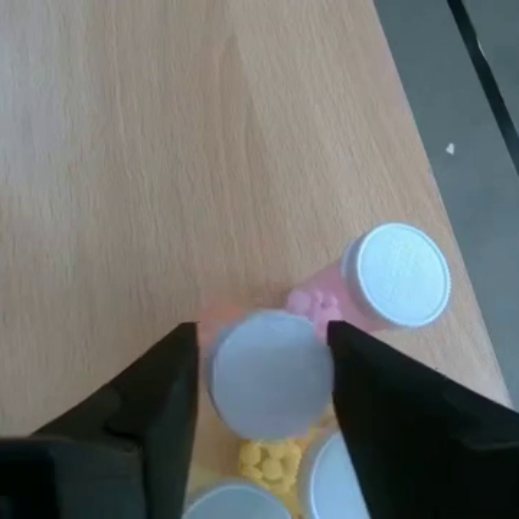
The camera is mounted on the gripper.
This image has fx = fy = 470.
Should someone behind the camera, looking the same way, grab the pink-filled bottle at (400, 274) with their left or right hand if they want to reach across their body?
Left
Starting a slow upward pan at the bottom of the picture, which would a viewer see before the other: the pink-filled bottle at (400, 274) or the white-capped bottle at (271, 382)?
The white-capped bottle
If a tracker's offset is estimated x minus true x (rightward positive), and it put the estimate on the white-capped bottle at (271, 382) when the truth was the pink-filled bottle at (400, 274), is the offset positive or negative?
Negative
